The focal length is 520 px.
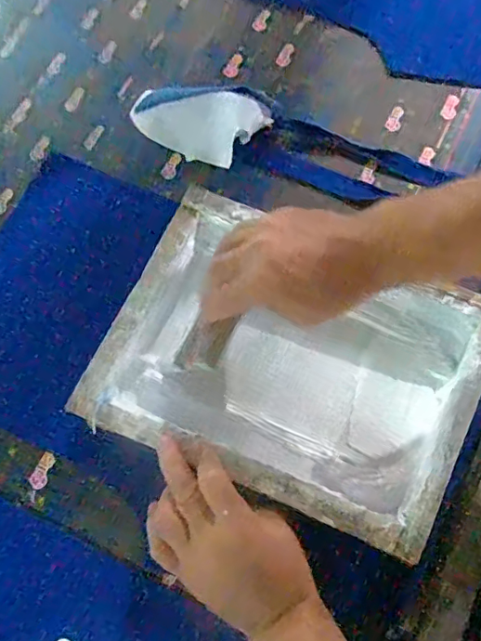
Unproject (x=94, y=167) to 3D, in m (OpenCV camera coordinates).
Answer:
(-0.163, -0.169, 0.617)

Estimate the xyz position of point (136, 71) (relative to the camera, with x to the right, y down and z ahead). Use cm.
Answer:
(-12.5, -30.4, 68.1)

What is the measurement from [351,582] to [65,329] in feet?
1.205

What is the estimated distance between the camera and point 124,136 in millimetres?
629

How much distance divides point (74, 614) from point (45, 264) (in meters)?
0.347

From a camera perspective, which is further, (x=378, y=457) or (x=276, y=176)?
(x=276, y=176)

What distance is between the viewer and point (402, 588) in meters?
0.393

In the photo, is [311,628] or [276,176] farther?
[276,176]

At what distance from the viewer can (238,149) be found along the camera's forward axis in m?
0.584

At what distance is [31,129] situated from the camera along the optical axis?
2.152 feet

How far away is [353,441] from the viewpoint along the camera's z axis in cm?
46.3

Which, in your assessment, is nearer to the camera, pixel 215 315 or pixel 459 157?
pixel 215 315

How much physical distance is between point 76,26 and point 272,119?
1.037ft

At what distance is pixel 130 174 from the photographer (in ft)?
2.007

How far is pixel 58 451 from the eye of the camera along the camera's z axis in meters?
0.499

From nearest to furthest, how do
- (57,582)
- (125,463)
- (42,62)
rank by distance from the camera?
(57,582), (125,463), (42,62)

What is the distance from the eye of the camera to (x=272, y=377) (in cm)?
49.8

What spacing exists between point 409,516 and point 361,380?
5.33 inches

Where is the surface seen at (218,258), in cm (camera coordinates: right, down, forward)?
(-1.6, -4.7, 41.6)

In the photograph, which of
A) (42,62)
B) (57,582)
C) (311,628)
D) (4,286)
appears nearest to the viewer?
(311,628)

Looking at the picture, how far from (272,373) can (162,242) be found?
0.165m

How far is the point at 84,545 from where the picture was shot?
0.463 metres

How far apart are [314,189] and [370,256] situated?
0.694ft
